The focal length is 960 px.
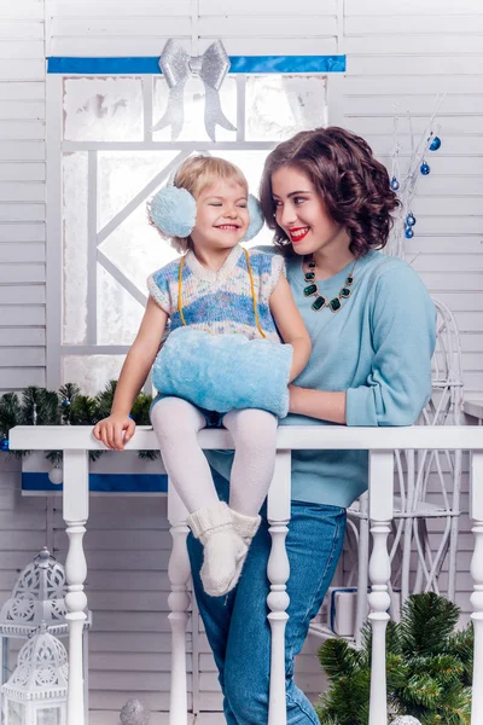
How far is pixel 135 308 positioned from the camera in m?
3.80

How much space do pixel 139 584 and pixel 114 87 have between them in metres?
1.94

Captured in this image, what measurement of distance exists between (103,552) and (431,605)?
2.02m

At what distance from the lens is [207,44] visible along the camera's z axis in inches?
144

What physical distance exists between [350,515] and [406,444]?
187 centimetres

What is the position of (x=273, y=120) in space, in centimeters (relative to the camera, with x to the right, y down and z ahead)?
(13, -95, 377)

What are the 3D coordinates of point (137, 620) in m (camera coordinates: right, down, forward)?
(-0.41, 1.00, 3.74)

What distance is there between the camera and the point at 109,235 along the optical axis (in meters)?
3.78

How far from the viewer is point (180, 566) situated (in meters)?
1.71

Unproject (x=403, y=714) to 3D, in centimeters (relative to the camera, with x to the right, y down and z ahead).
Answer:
(30, 65, 178)

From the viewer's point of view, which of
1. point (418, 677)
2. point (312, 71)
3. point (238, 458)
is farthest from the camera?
point (312, 71)

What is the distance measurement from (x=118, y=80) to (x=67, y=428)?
248 centimetres

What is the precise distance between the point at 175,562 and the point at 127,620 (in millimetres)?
2158

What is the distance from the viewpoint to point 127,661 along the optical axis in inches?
148

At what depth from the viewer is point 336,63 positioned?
365cm

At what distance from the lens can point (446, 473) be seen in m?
3.68

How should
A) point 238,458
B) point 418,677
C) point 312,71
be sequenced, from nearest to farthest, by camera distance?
point 238,458
point 418,677
point 312,71

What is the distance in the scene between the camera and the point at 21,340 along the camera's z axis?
371 centimetres

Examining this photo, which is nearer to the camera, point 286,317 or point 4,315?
point 286,317

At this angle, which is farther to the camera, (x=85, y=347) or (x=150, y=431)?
(x=85, y=347)

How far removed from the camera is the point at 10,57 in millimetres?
3707

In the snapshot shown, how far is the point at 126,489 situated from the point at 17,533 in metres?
0.57

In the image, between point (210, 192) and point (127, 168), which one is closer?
point (210, 192)
